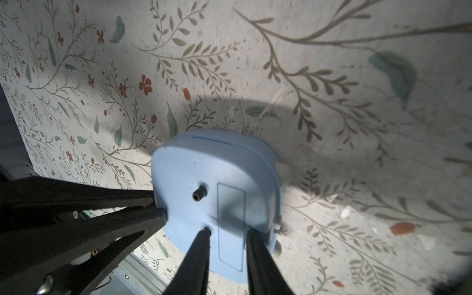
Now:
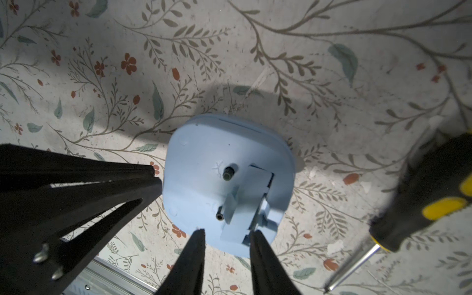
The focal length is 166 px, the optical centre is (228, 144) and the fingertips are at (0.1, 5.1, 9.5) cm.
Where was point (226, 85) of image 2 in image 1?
[237, 106]
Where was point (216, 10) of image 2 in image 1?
[223, 24]
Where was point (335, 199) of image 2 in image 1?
[378, 250]
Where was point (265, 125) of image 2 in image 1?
[282, 151]
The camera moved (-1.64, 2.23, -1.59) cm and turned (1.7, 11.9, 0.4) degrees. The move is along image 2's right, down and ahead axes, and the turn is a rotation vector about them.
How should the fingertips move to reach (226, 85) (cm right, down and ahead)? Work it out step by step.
In image 1: (237, 106)
Lens distortion: small, but non-square pixels can throw off triangulation
Estimated depth ≈ 13.4 cm
Right of the camera ≈ -0.2 cm
Down from the camera ≈ -4.4 cm
From the fingertips = (right, down, depth) − fingertips = (-0.2, -4.4, 13.4) − (0.1, 5.1, 9.5) = (-0.3, -9.5, 3.9) cm
Between the fingers? no
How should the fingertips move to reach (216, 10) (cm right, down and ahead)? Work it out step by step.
In image 1: (223, 24)
Lens distortion: small
Corrected for the turn = (223, 24) rotated by (-1.7, -11.9, -0.4) degrees = (187, 28)
Shift in x = 187 − 216 = -29 px
Pixels from centre = 187 − 228 = -41 px
Depth = (focal length × move right − pixels from centre × move ahead) / shift = (166 × (-1.64) − (-41) × (-1.59)) / (-29) = (-272.24 − 65.19) / (-29) = -337.43 / (-29) = 11.6 cm
Right of the camera ≈ -0.9 cm
Down from the camera ≈ -8.7 cm
From the fingertips = (right, down, depth) − fingertips = (-0.9, -8.7, 11.6) − (0.1, 5.1, 9.5) = (-1.0, -13.8, 2.1) cm
Between the fingers? no
